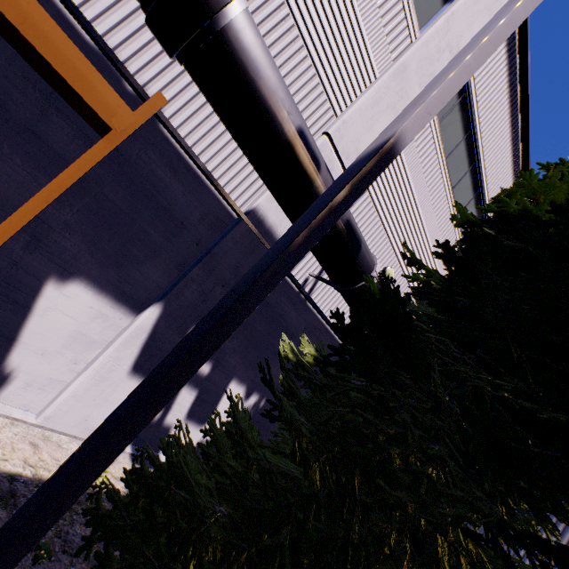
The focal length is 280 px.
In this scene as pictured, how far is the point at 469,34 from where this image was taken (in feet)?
23.3

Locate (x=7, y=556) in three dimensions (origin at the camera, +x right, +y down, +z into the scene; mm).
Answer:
(-1704, 1671, 1750)

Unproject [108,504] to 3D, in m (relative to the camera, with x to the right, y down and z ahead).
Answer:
(-2.87, 3.58, 4.62)

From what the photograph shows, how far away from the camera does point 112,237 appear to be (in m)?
4.66

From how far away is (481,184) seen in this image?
395 inches

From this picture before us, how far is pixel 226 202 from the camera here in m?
5.41

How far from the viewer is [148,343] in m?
5.34

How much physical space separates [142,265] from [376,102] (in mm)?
5974

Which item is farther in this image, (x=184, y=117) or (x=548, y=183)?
(x=184, y=117)

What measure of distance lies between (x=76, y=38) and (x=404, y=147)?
4.46 metres

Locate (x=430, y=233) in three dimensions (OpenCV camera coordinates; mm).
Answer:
(4807, -1680, 9352)

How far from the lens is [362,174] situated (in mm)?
2252

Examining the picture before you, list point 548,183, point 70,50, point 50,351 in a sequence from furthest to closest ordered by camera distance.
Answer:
point 50,351
point 548,183
point 70,50

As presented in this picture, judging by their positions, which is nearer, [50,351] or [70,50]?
[70,50]

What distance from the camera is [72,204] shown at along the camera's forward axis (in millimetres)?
4250

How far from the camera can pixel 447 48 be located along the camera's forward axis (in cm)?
686

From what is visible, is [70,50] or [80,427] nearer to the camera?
[70,50]

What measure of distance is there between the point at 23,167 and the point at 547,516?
6421 mm

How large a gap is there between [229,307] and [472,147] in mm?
10691

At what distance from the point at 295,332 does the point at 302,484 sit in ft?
14.9

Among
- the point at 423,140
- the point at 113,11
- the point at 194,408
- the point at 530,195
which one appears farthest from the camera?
the point at 423,140

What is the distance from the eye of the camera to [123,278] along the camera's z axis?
4.94 meters

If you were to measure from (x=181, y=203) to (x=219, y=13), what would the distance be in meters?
2.69
